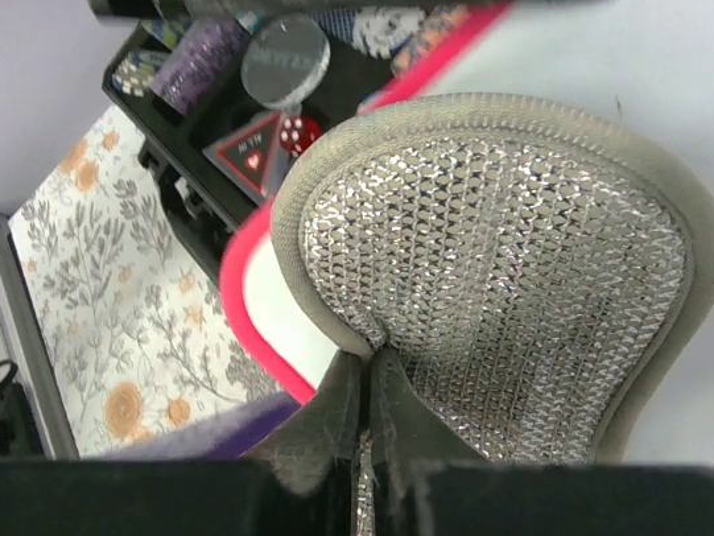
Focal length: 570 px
Looking at this photo, would you say the spot at pixel <469, 78> is nearer to the camera than the spot at pixel <632, 163>? -> No.
From the camera, how far is the spot at pixel <584, 515>? Answer in a sentence. -> It's 3.1 centimeters away.
Please give distance of the spot at pixel <632, 163> from the spot at pixel <584, 515>. Tell me briefly. -> Somewhere around 9.0 centimeters.
